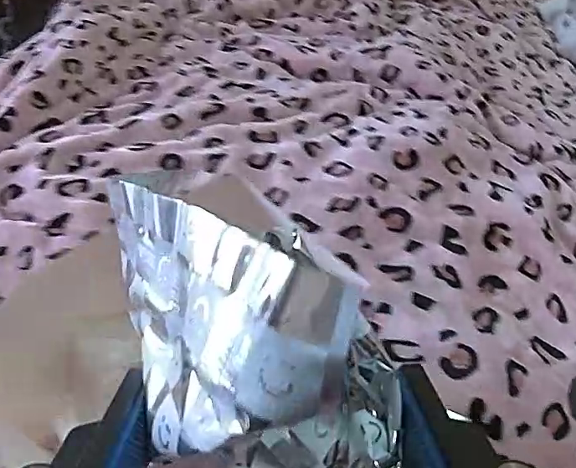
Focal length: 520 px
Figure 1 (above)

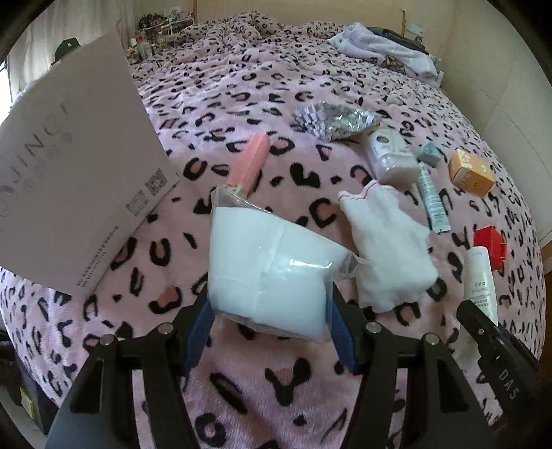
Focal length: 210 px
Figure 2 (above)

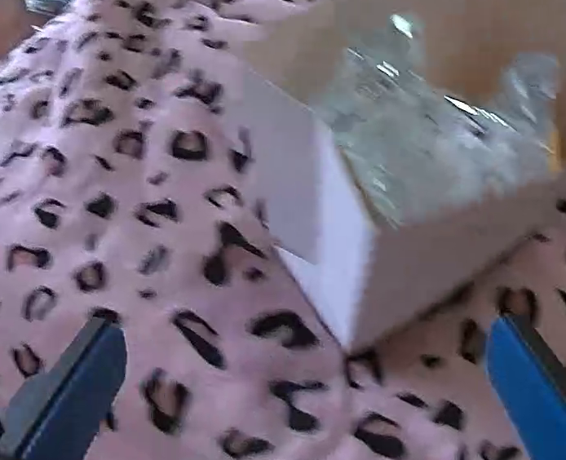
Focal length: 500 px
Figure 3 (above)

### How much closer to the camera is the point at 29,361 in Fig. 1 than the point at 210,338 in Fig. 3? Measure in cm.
8.3 cm

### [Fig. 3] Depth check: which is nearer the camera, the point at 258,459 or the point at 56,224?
the point at 258,459

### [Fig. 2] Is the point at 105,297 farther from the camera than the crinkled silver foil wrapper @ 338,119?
no

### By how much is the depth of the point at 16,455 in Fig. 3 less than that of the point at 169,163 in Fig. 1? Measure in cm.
50.2 cm

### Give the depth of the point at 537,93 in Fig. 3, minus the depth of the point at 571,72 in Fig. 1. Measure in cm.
-67.6 cm

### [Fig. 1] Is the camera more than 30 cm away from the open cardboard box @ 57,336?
no

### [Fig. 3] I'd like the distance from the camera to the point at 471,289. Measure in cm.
34.1 cm

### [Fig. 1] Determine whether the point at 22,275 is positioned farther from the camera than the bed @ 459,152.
no

